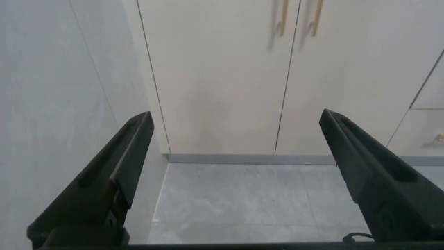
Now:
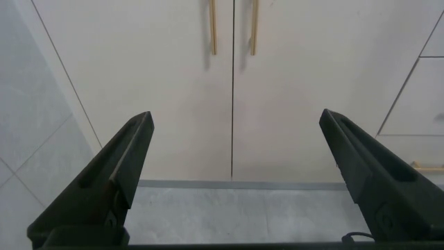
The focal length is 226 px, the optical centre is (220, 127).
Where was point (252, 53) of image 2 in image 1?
[313, 34]
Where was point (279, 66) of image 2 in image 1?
[334, 46]
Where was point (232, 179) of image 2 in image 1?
[275, 152]
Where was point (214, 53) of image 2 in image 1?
[280, 35]
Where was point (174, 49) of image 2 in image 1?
[248, 31]
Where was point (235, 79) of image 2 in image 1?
[295, 58]
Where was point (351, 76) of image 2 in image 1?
[392, 54]
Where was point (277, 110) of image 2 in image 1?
[326, 86]
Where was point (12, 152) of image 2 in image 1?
[110, 118]
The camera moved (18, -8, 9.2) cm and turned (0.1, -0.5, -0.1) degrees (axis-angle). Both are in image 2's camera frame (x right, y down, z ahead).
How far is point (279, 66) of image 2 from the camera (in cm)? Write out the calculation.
In image 1: (334, 46)
Lens distortion: small
Corrected for the turn = (334, 46) rotated by (-0.1, 0.5, 0.1) degrees = (337, 46)
Disparity in x = 337 - 279 = 58 px
Pixels from centre = 337 - 220 = 117 px
Depth = (focal length * move right - pixels from centre * move ahead) / disparity = (226 * 18 - 117 * 9.2) / 58 = (4068 - 1076.4) / 58 = 2991.6 / 58 = 51.6 cm
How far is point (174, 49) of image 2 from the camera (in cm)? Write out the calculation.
In image 1: (248, 31)
Lens distortion: small
Corrected for the turn = (248, 31) rotated by (-0.1, 0.5, 0.1) degrees = (250, 31)
Disparity in x = 250 - 174 = 76 px
Pixels from centre = 250 - 220 = 30 px
Depth = (focal length * move right - pixels from centre * move ahead) / disparity = (226 * 18 - 30 * 9.2) / 76 = (4068 - 276) / 76 = 3792 / 76 = 49.9 cm
